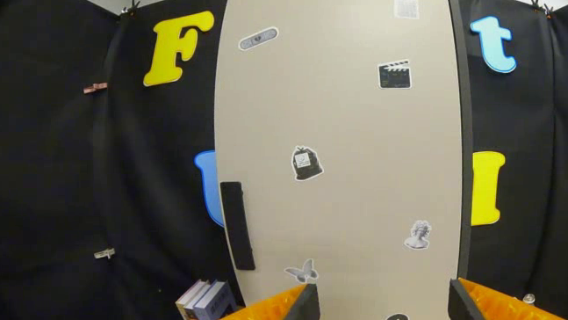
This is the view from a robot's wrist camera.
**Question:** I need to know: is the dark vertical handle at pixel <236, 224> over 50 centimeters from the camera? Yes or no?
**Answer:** no

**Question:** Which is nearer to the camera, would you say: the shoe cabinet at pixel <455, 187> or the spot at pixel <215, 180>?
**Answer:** the shoe cabinet at pixel <455, 187>

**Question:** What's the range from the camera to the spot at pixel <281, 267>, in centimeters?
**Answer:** 36.0 centimeters

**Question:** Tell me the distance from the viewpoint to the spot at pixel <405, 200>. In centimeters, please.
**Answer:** 32.1 centimeters

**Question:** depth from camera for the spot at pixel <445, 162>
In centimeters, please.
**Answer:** 30.7 centimeters

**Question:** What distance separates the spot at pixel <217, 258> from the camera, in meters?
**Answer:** 0.892 meters

